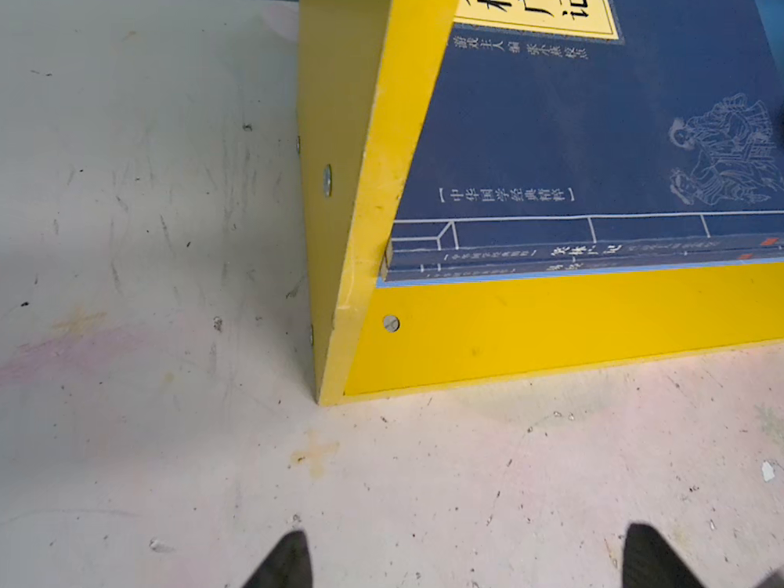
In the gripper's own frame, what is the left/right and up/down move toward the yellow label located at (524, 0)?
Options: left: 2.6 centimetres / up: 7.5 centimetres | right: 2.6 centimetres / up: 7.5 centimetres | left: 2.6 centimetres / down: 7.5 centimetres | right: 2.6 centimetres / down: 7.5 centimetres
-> right: 2.6 centimetres / up: 7.5 centimetres
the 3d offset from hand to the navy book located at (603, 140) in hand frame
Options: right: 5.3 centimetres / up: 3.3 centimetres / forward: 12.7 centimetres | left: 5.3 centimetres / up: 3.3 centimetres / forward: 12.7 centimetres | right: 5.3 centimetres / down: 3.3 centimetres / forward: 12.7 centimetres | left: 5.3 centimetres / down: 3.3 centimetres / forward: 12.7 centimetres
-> right: 5.3 centimetres / up: 3.3 centimetres / forward: 12.7 centimetres
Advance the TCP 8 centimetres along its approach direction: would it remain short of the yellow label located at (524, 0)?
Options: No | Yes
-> Yes
